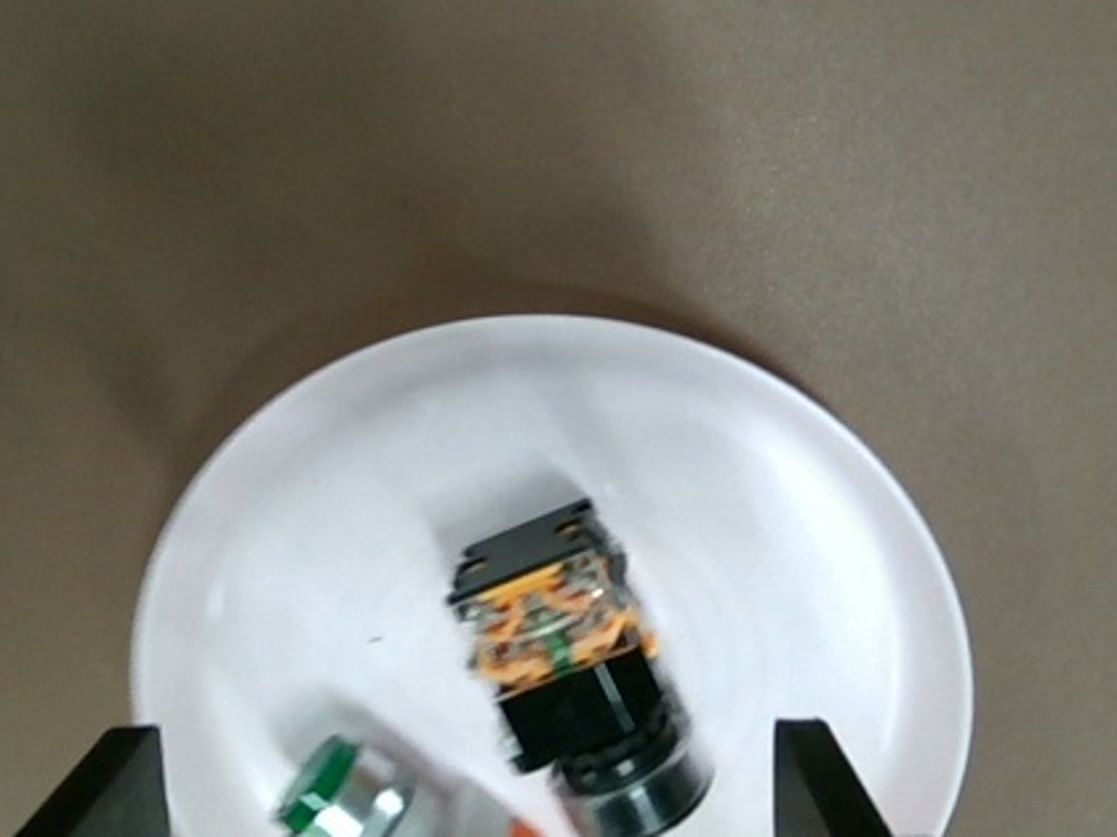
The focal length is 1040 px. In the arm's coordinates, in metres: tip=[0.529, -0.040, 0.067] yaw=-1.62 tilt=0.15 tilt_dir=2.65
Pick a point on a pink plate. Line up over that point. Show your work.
Pink plate: at (345, 491)
Spot straight below the gripper: (494, 606)
Error right in the image ~ -0.035 m
Error up in the image ~ 0.015 m
Image right, in the arm's axes = (cos(yaw), sin(yaw)) = (cos(-1.62), sin(-1.62)) = (-0.049, -0.999)
Image up, in the arm's axes = (-sin(yaw), cos(yaw)) = (0.999, -0.049)
Move = error right * image right + error up * image up = -0.035 * (-0.049, -0.999) + 0.015 * (0.999, -0.049) = (0.017, 0.034) m
Target = tip + move = (0.529, -0.040) + (0.017, 0.034) = (0.546, -0.006) m
Distance to move = sqrt(0.017**2 + 0.034**2) = 0.038 m
Already lined up (within 0.02 m)? 0.038 >= 0.02, so no
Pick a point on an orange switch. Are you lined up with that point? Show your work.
Orange switch: at (571, 659)
Spot straight below the gripper: (494, 606)
Error right in the image ~ 0.016 m
Error up in the image ~ -0.011 m
Image right, in the arm's axes = (cos(yaw), sin(yaw)) = (cos(-1.62), sin(-1.62)) = (-0.049, -0.999)
Image up, in the arm's axes = (-sin(yaw), cos(yaw)) = (0.999, -0.049)
Move = error right * image right + error up * image up = 0.016 * (-0.049, -0.999) + (-0.011) * (0.999, -0.049) = (-0.012, -0.015) m
Target = tip + move = (0.529, -0.040) + (-0.012, -0.015) = (0.517, -0.055) m
Distance to move = sqrt((-0.012)**2 + (-0.015)**2) = 0.019 m
Lined up (within 0.02 m)? 0.019 < 0.02, so yes
